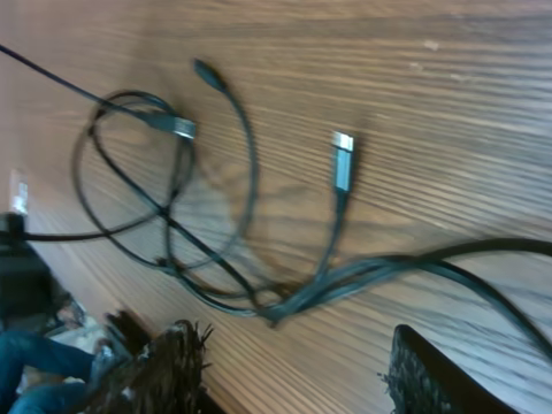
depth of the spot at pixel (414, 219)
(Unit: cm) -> Looks like 17.5 cm.
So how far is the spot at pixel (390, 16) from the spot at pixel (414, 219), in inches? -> That's roughly 3.8 in.
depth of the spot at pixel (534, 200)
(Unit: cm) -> Roughly 13.8 cm.
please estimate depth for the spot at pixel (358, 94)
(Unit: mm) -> Depth: 189 mm.
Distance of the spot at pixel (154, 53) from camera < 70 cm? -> Yes
